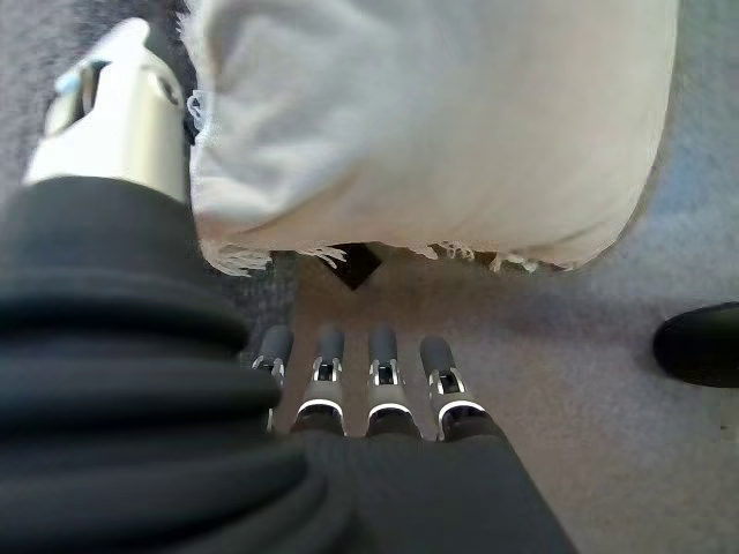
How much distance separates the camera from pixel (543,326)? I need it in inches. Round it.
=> About 16 in from the camera.
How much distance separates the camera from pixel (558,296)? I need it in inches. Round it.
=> About 16 in from the camera.
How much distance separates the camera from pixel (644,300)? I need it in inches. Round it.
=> About 14 in from the camera.
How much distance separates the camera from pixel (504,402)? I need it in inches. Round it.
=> About 17 in from the camera.
